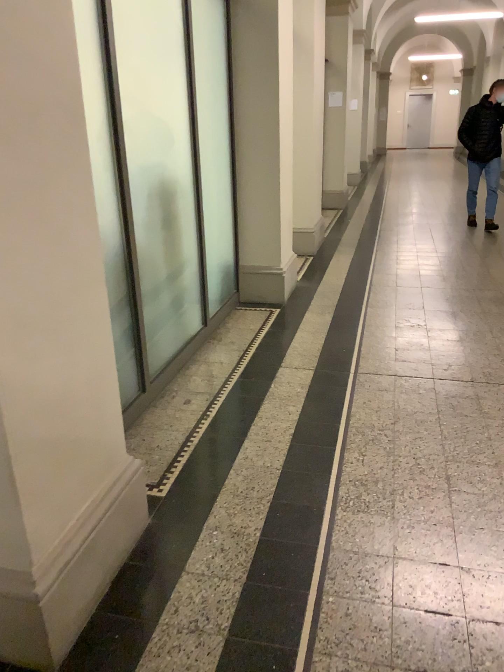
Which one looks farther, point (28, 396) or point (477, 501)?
point (477, 501)

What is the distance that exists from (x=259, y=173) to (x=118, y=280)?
2.06 m

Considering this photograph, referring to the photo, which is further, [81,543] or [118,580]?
[118,580]

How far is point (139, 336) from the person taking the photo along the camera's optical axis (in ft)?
8.80

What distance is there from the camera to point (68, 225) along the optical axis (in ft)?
4.78

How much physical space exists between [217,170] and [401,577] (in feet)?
10.1

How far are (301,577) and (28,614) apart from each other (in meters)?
0.78

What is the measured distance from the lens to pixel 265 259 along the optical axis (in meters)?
4.35

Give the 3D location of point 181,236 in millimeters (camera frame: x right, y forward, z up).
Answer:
(-398, 3193, 528)

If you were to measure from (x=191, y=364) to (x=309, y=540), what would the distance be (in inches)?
63.0

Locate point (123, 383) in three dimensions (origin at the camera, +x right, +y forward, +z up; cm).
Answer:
(-60, 264, -26)

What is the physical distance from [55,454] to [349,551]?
0.99 metres

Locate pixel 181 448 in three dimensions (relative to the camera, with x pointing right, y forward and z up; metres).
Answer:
(-0.30, 2.43, -0.52)

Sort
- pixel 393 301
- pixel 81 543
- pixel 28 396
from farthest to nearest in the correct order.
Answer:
pixel 393 301 > pixel 81 543 > pixel 28 396

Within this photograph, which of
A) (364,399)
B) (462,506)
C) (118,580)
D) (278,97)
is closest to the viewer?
(118,580)

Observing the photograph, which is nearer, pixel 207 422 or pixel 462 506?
pixel 462 506

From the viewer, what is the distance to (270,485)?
2.18 metres

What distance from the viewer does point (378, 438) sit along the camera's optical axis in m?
2.49

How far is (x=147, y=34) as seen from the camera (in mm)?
2590

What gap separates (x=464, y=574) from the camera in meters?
1.72

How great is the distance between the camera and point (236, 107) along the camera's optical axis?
4039 mm

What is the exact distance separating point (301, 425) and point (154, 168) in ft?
4.75

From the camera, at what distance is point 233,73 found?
398 centimetres
